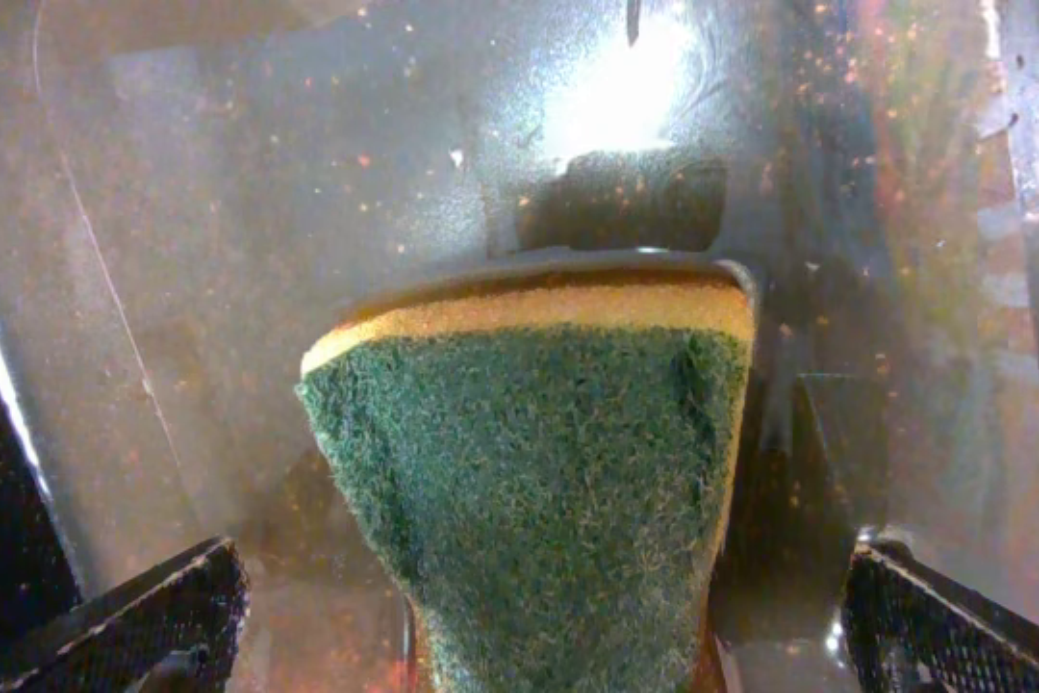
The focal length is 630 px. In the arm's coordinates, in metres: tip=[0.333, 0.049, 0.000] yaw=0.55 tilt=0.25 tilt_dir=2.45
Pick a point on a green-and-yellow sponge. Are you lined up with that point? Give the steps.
Green-and-yellow sponge: pixel (530, 462)
Where the gripper would land: (539, 573)
Offset right in the image ≈ 0.000 m
Offset up in the image ≈ 0.023 m
Image right, in the arm's axes = (cos(yaw), sin(yaw)) = (cos(0.55), sin(0.55)) = (0.853, 0.523)
Image up, in the arm's axes = (-sin(yaw), cos(yaw)) = (-0.523, 0.853)
Move = offset right × image right + offset up × image up = 0.000 × (0.853, 0.523) + 0.023 × (-0.523, 0.853) = (-0.012, 0.020) m
Target = tip + move = (0.333, 0.049) + (-0.012, 0.020) = (0.321, 0.069) m
Length of the move = √((-0.012)² + 0.020²) = 0.023 m
Lined up (within 0.02 m)? 0.023 ≥ 0.02, so no
